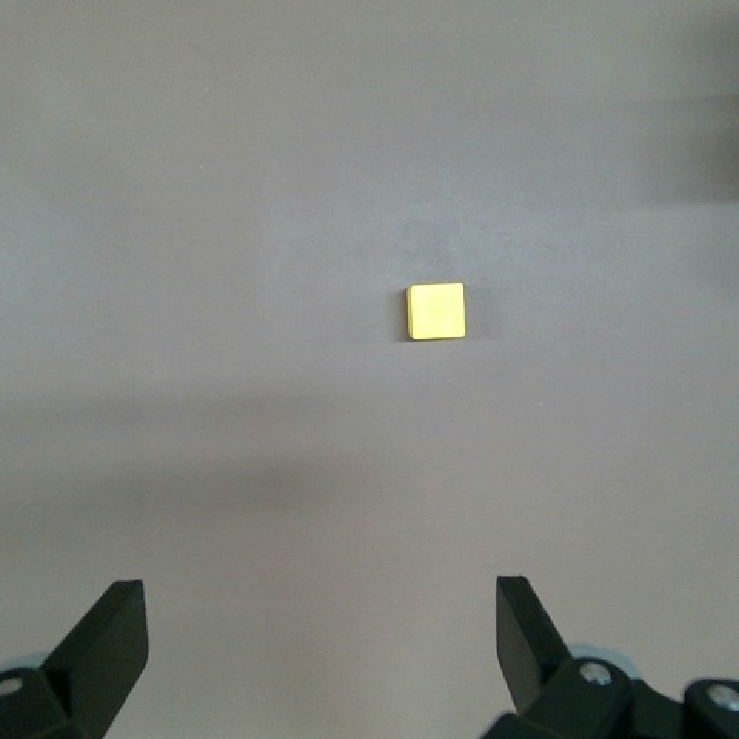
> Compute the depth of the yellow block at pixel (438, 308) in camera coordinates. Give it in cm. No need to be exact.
55
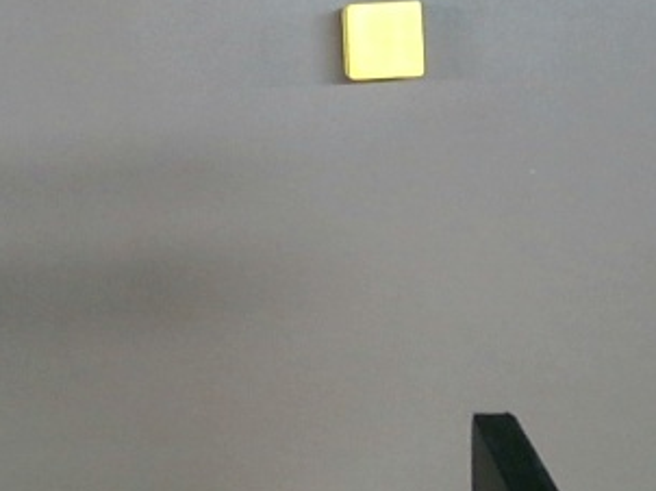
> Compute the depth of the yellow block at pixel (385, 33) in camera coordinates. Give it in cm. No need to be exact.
55
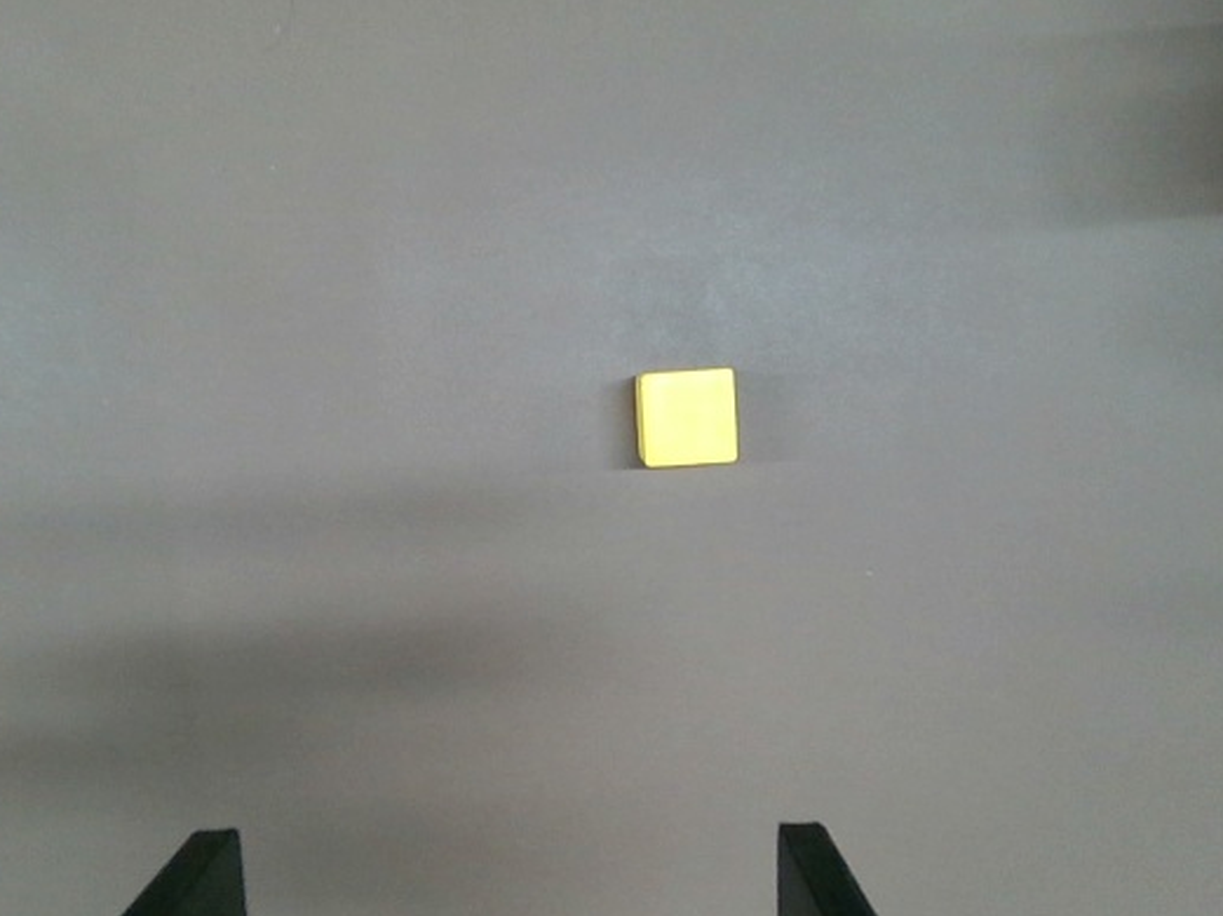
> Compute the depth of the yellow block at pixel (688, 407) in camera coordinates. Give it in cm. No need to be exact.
48
